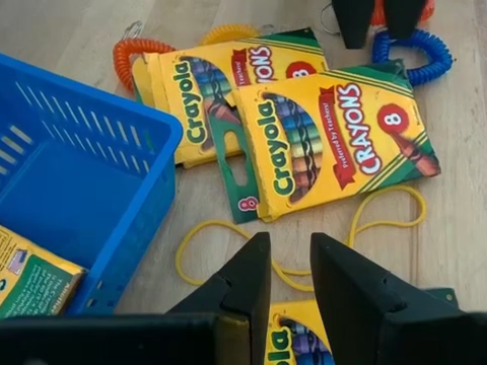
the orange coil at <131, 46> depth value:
8.1 inches
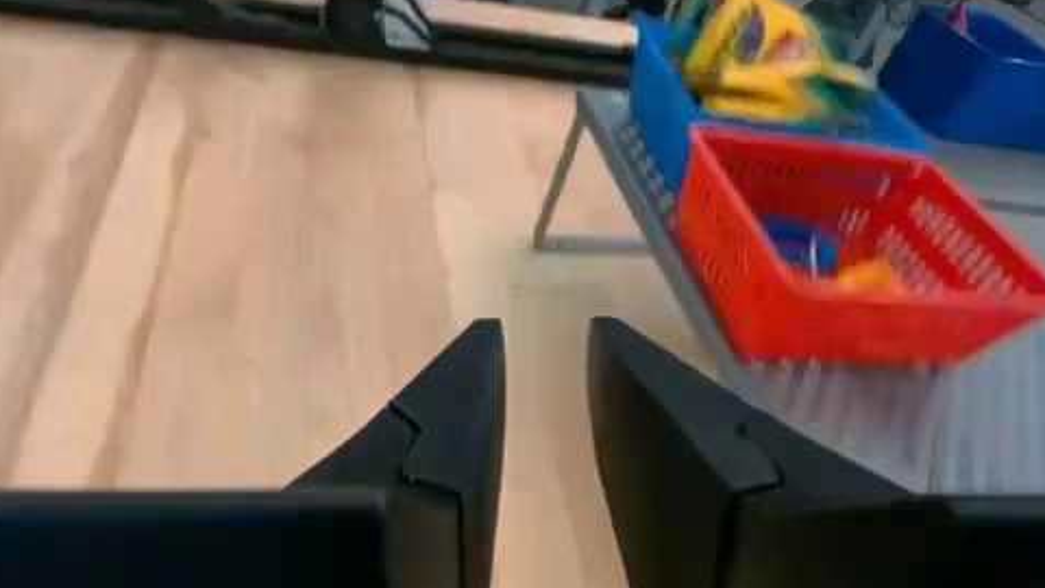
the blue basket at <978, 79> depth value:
108.0 inches
